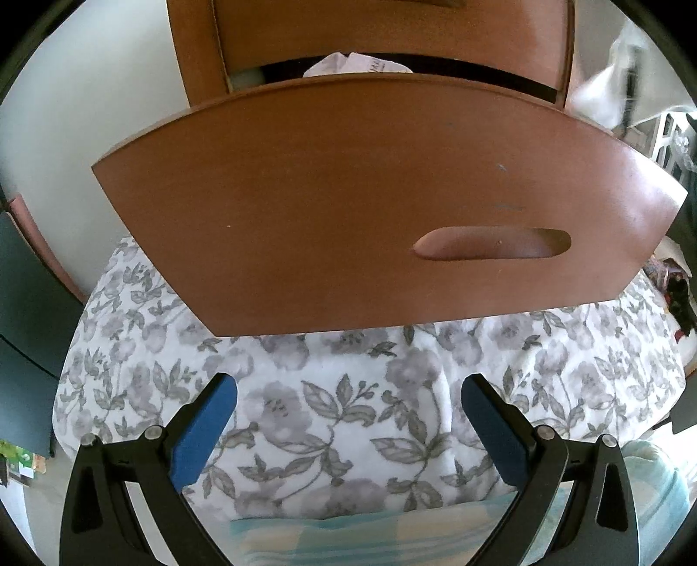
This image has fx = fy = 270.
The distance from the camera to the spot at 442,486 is 19.8 cm.
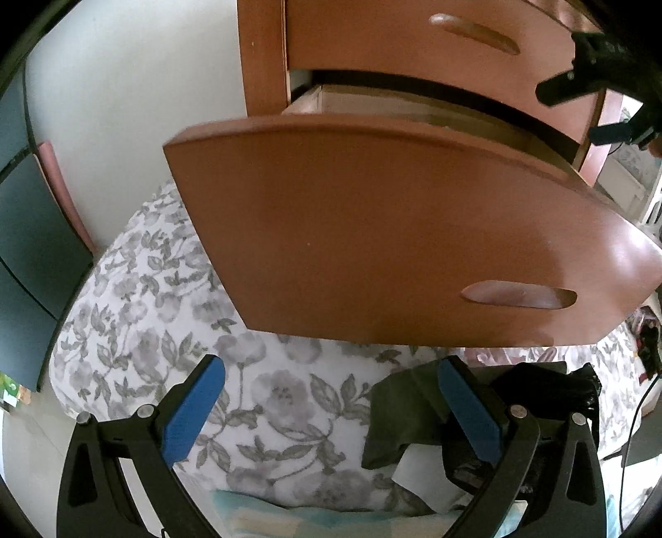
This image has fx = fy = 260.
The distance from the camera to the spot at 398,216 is 9.1 cm.
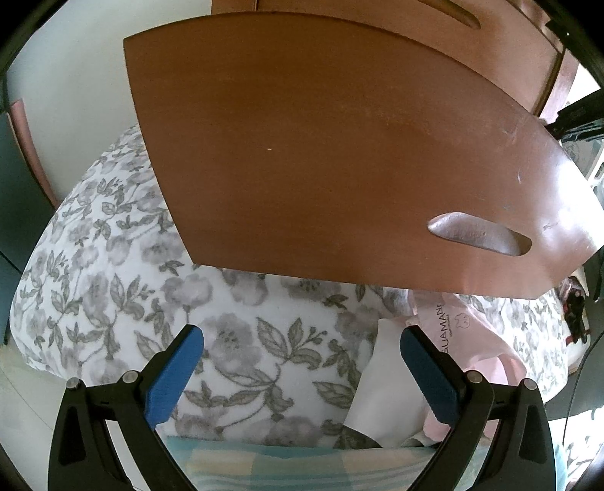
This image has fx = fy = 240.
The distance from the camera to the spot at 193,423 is 17.3 cm.
